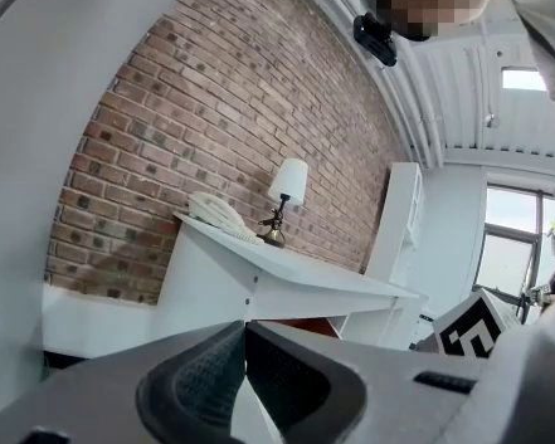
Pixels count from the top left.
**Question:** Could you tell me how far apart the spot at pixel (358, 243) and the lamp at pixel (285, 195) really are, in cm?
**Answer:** 113.9 cm

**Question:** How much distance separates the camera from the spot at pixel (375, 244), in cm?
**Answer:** 172.5 cm

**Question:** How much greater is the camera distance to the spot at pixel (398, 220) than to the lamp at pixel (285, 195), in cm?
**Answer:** 86.1 cm

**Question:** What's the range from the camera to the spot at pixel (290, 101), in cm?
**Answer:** 91.2 cm

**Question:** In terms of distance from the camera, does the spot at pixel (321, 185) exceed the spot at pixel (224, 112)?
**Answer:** yes

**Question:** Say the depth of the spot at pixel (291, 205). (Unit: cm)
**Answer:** 101.9 cm

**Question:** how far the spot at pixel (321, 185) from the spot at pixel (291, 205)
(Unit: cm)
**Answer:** 28.2 cm

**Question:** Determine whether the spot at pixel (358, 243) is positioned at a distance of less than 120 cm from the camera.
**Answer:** no

